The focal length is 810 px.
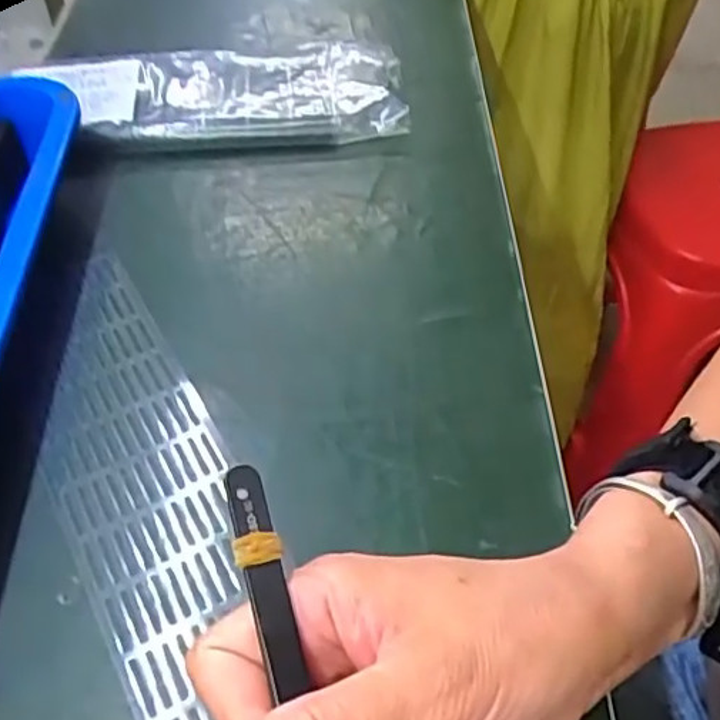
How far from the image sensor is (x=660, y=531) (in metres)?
0.254

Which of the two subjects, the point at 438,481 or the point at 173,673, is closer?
the point at 173,673

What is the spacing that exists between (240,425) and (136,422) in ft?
0.151

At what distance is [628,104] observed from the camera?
2.624 feet

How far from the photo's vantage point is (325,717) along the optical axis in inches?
7.62

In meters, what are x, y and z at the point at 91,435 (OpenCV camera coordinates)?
(-0.114, 0.032, 0.343)

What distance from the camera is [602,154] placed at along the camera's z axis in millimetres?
828

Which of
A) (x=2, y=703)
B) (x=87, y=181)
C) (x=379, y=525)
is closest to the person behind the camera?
(x=2, y=703)

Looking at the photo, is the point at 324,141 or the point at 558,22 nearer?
the point at 324,141

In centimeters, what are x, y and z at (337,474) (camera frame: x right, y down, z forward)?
(-0.9, 4.6, 32.8)

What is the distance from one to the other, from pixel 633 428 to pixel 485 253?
65.5 cm

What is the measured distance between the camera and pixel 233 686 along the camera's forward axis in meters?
0.213

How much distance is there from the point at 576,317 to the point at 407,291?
52.4 centimetres

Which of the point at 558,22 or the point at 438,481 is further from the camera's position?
the point at 558,22

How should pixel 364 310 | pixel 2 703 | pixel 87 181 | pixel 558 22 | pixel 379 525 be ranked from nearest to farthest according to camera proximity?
1. pixel 2 703
2. pixel 379 525
3. pixel 364 310
4. pixel 87 181
5. pixel 558 22

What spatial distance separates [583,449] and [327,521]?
2.471 ft

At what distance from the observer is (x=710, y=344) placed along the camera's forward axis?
3.012 ft

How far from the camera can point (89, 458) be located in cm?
33.5

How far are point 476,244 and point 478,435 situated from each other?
4.78 inches

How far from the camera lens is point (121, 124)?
47.3cm

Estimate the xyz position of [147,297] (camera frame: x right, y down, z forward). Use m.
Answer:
(-0.104, -0.031, 0.396)

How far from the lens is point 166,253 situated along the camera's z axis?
41.5 centimetres

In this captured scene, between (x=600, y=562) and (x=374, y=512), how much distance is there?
101 mm
